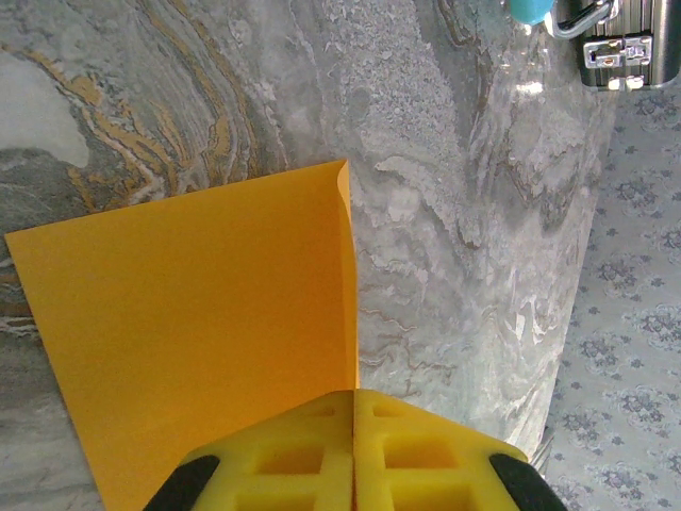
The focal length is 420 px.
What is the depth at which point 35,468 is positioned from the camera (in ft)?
0.29

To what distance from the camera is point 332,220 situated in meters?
0.14

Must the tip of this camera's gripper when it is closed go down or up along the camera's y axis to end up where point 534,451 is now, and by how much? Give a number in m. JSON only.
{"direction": "down", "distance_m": 0.221}

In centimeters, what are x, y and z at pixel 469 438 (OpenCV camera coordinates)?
(2.0, 3.0, 6.8)

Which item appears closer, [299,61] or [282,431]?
[282,431]

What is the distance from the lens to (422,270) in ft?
0.67

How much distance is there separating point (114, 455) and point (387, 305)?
0.12m

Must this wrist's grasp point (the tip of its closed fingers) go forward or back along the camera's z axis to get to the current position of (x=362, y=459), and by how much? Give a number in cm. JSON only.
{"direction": "back", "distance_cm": 3.0}

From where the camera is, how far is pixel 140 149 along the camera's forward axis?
3.61 inches

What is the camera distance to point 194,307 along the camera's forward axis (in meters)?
0.11

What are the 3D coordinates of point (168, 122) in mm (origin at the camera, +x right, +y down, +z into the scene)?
(-41, -31, 95)

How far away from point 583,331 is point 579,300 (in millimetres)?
46

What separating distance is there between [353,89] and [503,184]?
158 mm

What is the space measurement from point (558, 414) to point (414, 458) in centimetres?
67.5

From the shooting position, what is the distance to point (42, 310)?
0.08 m

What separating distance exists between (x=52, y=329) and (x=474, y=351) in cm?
25.3

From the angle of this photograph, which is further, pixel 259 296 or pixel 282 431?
pixel 259 296

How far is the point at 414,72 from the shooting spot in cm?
16.5

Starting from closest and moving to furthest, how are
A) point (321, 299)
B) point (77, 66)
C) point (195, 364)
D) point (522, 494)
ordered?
point (522, 494) < point (77, 66) < point (195, 364) < point (321, 299)

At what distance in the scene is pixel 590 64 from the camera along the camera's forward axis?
0.31 meters

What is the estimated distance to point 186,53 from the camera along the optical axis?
9.5 centimetres

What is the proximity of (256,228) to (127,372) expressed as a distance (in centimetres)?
4.8

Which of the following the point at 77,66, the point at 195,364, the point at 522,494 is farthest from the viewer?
the point at 195,364

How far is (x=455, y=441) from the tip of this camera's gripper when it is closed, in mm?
31

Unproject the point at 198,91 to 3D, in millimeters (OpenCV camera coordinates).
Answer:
(-35, -39, 99)

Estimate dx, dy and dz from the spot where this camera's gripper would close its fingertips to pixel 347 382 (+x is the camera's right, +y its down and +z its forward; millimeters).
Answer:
(-1, 12, 64)

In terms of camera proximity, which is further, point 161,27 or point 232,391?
point 232,391
